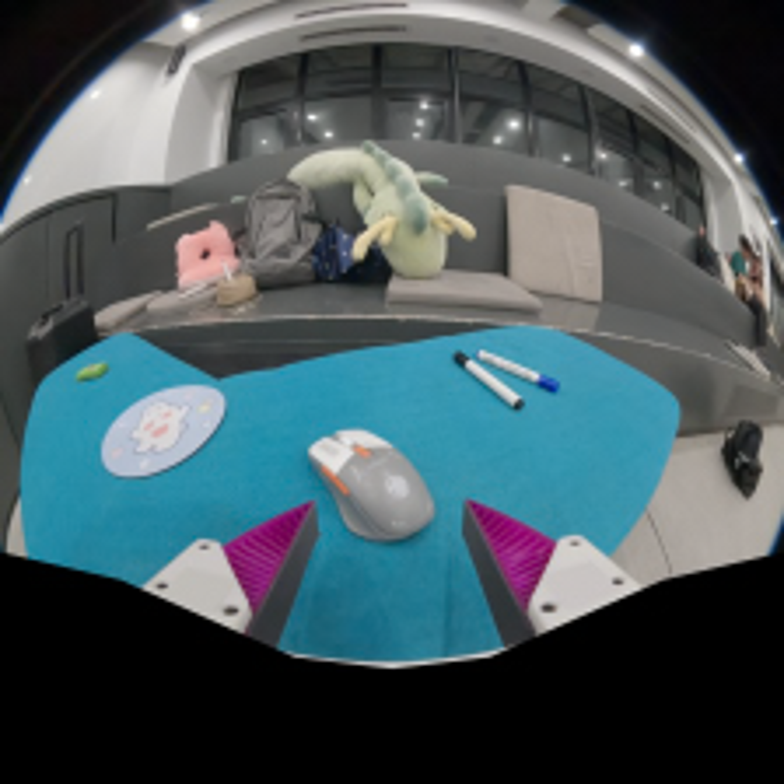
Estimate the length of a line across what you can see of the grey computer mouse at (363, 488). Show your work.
Physical size ≈ 6.5 cm
Edges: (337, 503), (410, 462)
Size in pixels = √((410 − 337)² + (503 − 462)²) = 84 px
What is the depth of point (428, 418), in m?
0.344
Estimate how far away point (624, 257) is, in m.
1.085
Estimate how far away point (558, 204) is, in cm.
98.4
